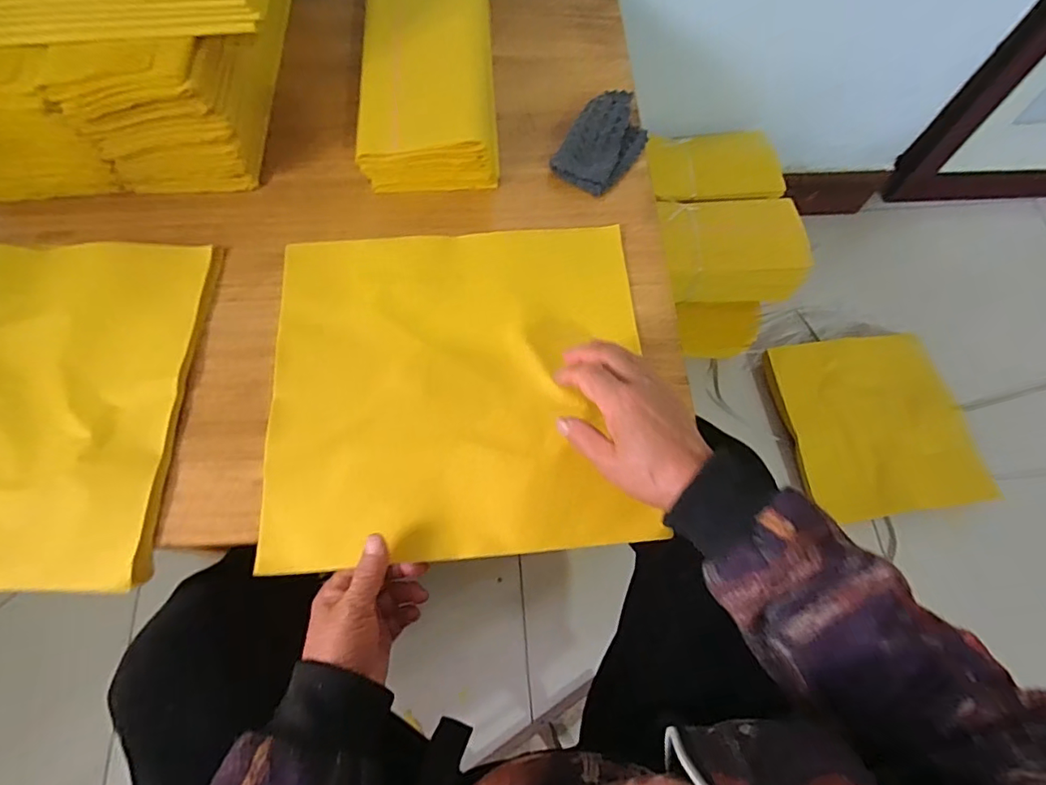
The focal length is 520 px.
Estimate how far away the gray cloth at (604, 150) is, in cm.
53.8
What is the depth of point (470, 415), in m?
0.439
